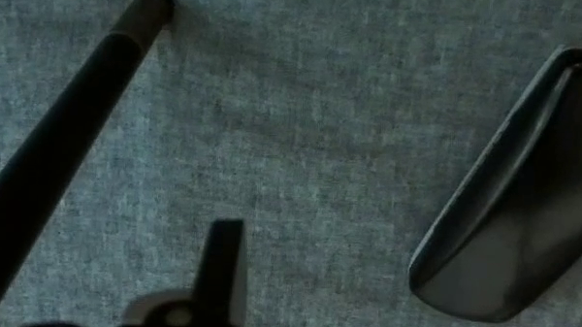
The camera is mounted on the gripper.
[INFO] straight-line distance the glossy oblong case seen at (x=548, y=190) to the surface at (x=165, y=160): 7 in
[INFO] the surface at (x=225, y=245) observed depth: 6 in
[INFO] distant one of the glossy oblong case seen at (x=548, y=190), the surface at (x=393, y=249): the surface at (x=393, y=249)
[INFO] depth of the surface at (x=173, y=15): 14 in
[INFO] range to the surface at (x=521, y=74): 12 in
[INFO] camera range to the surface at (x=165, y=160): 14 in
